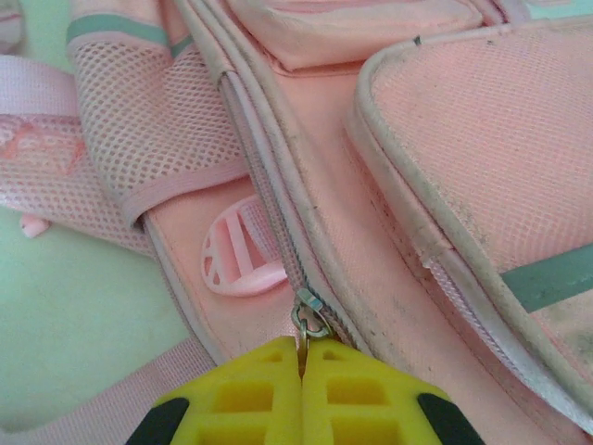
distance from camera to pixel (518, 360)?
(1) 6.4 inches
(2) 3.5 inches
(2)
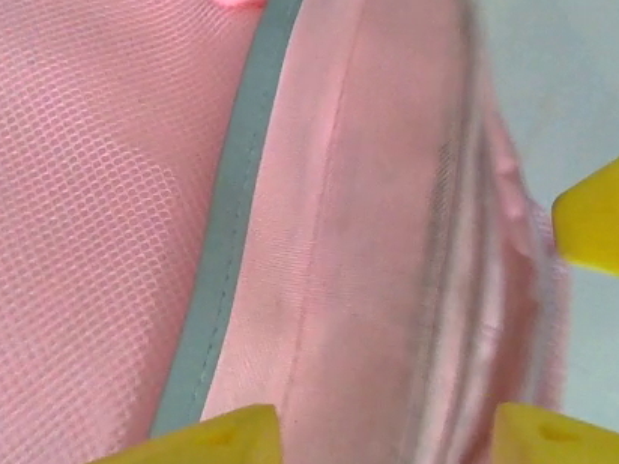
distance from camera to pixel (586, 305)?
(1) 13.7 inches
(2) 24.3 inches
(1)
